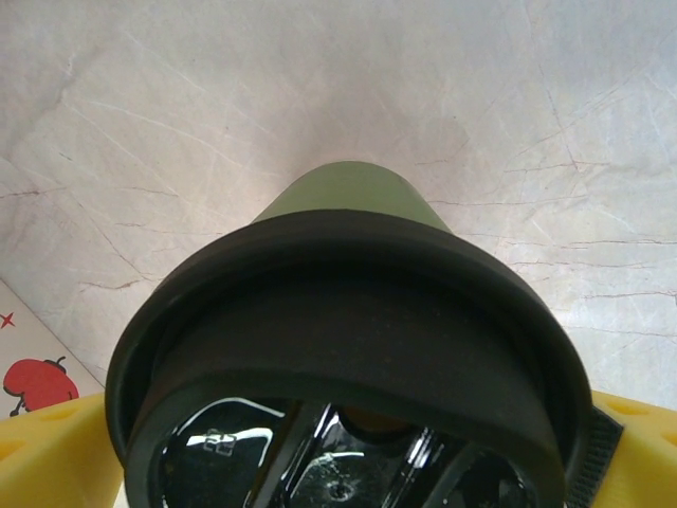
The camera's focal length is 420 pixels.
What left-right and up-down translation of the end effector aligns it with the takeout coffee located at 349,318, leaving depth alone? Tell me briefly.
Roughly 0.1 centimetres to the right and 3.9 centimetres up.

